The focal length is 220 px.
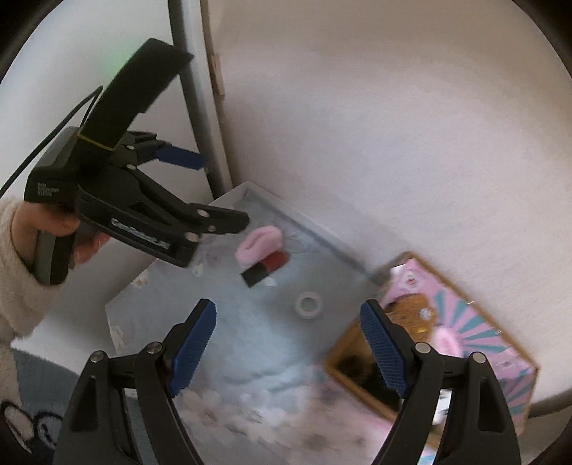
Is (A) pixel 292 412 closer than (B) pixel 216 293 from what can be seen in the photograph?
Yes

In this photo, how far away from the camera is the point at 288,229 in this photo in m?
0.38

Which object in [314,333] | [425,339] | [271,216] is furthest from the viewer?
[271,216]

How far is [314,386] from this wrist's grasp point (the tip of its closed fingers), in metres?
0.19

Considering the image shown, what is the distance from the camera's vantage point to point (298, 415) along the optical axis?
21.0 centimetres

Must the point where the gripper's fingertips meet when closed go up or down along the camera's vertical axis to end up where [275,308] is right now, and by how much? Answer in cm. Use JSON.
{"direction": "down", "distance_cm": 6.0}

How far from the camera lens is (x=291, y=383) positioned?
23.8 cm

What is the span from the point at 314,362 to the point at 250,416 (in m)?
0.11

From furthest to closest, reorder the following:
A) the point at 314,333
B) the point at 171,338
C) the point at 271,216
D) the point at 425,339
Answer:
the point at 271,216 → the point at 314,333 → the point at 425,339 → the point at 171,338

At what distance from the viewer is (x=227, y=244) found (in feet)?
1.16

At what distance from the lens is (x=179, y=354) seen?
67 mm

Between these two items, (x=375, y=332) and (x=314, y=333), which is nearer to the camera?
(x=375, y=332)

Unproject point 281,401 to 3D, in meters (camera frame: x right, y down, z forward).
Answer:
(-0.005, 0.203, 0.221)

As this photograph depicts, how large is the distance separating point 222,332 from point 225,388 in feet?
0.26

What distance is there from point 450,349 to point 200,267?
0.39 m

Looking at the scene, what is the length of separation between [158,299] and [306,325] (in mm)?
223

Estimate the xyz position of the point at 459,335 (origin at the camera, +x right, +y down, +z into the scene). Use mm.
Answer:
(236, 131, 207)

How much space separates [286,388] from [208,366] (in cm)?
10.4

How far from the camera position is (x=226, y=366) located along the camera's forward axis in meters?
0.24

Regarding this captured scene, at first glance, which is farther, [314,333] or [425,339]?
[314,333]

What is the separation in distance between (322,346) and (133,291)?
306mm

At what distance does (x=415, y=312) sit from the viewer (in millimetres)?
225

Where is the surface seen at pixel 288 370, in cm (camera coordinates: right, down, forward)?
(0.4, 16.9, 24.9)

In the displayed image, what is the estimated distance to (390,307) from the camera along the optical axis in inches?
9.79

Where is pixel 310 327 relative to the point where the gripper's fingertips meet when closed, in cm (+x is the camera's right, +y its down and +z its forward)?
(3.3, 8.5, 15.9)

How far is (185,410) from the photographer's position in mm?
196

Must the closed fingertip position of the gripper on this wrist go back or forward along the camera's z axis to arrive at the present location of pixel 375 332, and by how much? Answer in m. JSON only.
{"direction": "back", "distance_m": 0.038}
